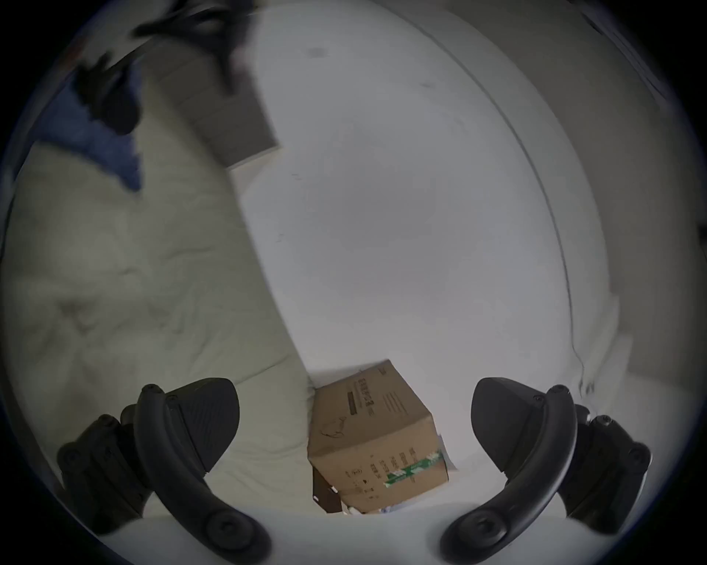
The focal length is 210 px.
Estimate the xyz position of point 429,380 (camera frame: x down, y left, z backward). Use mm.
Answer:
(679, -532, -1294)

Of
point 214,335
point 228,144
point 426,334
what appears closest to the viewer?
point 214,335

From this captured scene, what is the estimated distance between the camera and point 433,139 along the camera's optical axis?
1.253 m

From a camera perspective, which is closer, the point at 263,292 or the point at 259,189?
the point at 263,292

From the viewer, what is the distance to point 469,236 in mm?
1311

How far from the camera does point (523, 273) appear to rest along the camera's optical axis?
1.398 m

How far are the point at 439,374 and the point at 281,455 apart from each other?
1.172m

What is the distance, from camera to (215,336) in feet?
1.436

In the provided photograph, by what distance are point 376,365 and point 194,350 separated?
109.7cm

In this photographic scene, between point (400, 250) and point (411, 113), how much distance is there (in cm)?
111.0

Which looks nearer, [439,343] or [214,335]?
[214,335]

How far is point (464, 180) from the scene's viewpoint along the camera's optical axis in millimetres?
1296

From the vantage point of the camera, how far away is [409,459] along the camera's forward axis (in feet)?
2.104

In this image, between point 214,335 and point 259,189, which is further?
point 259,189

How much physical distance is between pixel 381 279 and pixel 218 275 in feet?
2.947

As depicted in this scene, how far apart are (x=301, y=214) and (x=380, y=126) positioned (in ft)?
2.795

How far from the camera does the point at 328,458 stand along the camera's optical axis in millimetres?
607

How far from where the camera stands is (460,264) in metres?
1.304

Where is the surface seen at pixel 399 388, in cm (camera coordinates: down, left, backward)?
(51.1, -22.2, -91.5)

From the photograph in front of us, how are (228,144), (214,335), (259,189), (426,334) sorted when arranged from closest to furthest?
(214,335) → (228,144) → (259,189) → (426,334)

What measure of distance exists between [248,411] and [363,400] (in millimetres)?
616

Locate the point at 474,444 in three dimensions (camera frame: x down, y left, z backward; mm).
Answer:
(1540, -1147, -1372)

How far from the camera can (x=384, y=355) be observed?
1.256 meters
